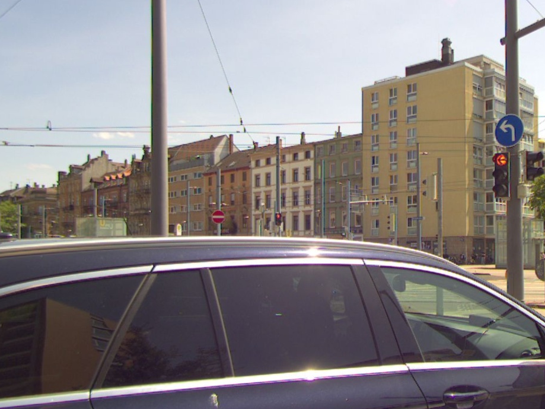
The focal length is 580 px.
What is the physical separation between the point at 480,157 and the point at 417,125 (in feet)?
28.1

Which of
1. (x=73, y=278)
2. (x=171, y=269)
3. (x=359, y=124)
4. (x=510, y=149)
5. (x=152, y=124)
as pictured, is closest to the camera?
(x=73, y=278)

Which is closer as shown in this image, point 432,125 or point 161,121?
point 161,121

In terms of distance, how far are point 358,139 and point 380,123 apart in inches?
166

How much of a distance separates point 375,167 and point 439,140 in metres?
9.87

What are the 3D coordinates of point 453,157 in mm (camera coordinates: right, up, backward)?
(21412, 5339, -67609)

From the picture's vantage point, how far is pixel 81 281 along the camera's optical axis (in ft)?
6.15

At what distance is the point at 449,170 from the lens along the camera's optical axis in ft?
223

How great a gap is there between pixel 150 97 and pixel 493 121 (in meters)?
6.27

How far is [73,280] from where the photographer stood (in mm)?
1836

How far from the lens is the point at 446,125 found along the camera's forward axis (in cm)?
6847

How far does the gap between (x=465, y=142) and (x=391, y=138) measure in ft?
35.7

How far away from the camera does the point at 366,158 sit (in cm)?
7766

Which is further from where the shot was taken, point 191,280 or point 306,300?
point 306,300

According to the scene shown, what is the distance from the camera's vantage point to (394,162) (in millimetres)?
74028

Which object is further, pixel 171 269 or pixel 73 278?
pixel 171 269

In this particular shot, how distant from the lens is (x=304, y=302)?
10.3ft

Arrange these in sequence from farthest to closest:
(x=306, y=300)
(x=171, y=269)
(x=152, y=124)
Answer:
(x=152, y=124)
(x=306, y=300)
(x=171, y=269)

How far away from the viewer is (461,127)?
67156 mm

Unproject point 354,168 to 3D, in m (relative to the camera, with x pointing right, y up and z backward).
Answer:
(11.25, 4.66, -79.48)

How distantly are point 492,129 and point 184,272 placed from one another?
1014 cm

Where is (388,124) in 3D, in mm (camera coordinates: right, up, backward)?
(15032, 9814, -75162)

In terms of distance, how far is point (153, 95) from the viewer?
9545 millimetres
